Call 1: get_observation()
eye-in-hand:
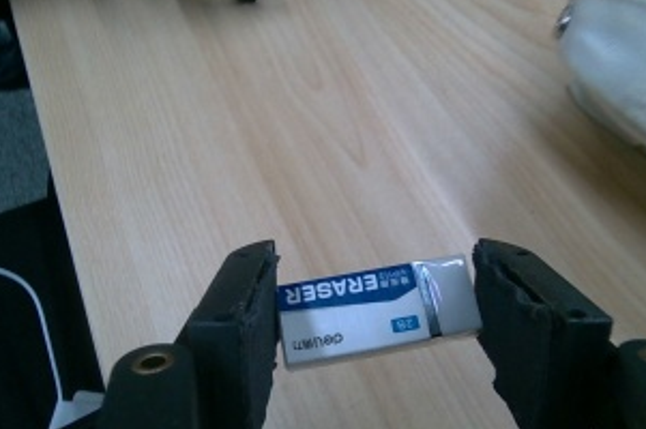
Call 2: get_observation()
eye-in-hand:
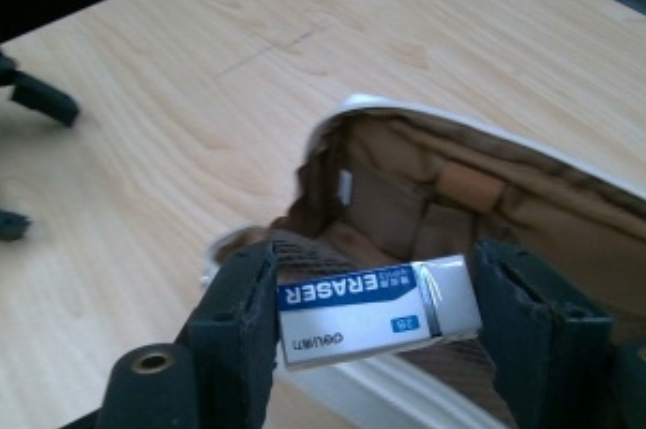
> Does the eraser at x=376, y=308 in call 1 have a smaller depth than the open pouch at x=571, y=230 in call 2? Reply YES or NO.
YES
